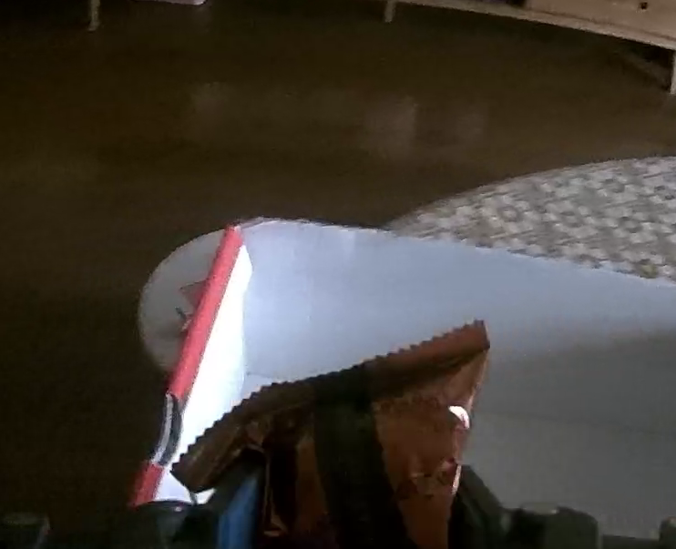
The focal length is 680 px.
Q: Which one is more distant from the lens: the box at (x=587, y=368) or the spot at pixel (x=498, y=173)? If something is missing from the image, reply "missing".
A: the spot at pixel (x=498, y=173)
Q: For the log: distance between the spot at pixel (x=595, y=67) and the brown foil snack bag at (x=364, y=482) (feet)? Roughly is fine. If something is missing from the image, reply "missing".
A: approximately 6 ft
